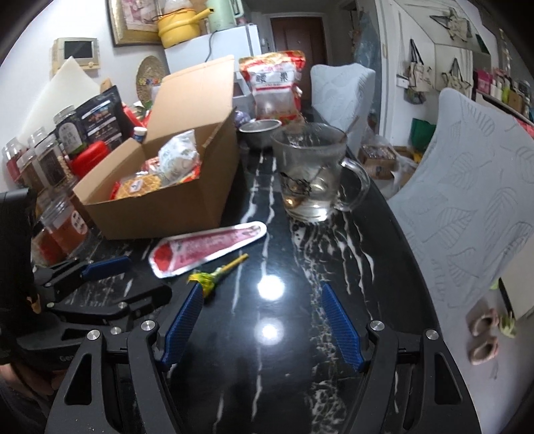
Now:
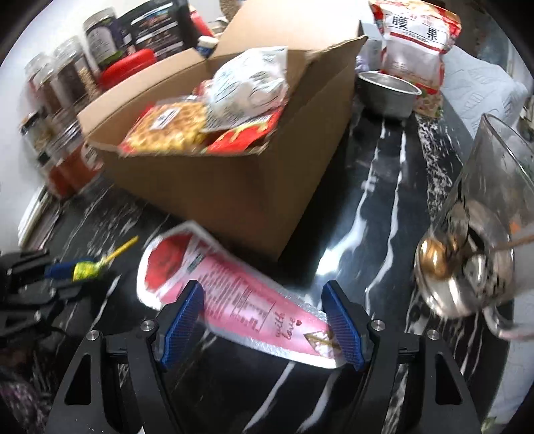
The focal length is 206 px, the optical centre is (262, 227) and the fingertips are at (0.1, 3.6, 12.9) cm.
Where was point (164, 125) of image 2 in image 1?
[138, 189]
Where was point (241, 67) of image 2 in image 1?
[173, 149]
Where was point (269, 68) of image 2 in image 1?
[187, 145]
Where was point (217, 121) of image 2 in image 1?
[167, 181]
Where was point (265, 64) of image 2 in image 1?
[185, 144]
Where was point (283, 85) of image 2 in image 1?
[196, 153]
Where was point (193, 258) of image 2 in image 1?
[175, 248]
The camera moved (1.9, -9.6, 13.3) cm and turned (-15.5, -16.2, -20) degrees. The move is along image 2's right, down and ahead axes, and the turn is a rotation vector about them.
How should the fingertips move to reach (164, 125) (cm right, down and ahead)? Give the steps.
In image 1: (138, 189)
Lens distortion: too large to triangulate
Depth by eye ~ 15.8 cm
Right of the camera ~ -9.2 cm
Down from the camera ~ -9.5 cm
From the fingertips = (right, down, depth) - fingertips = (-9.2, -9.5, 15.8) - (0.1, 3.6, 12.9) = (-9.3, -13.1, 2.9) cm
Between the fingers? no
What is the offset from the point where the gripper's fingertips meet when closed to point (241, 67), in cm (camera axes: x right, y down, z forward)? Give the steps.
In image 1: (173, 149)
Lens distortion: too large to triangulate
Depth by eye ~ 13.6 cm
Right of the camera ~ -1.9 cm
Down from the camera ~ -13.7 cm
From the fingertips = (right, down, depth) - fingertips = (-1.9, -13.7, 13.6) - (0.1, 3.6, 12.9) = (-2.0, -17.3, 0.7) cm
Between the fingers? no
